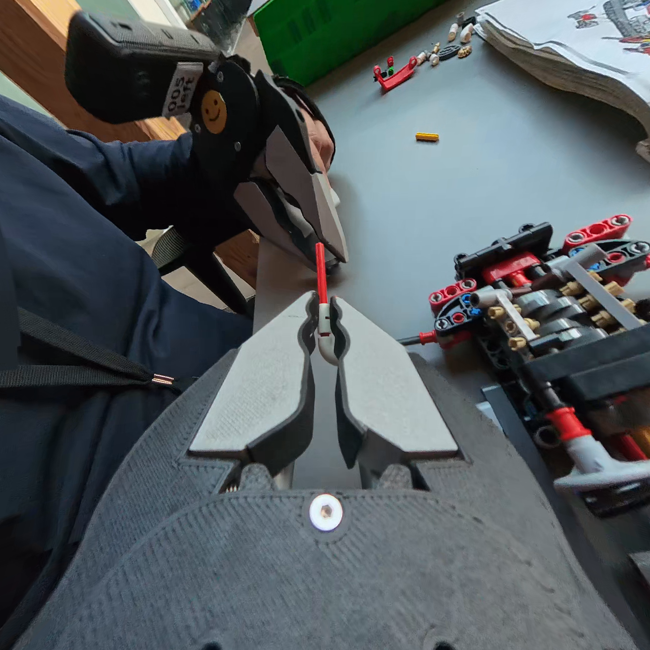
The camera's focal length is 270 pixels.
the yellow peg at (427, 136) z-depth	24.1 cm
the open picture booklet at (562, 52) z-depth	17.8 cm
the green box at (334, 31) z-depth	38.2 cm
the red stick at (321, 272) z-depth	15.4 cm
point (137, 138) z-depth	71.5 cm
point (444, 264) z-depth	18.1 cm
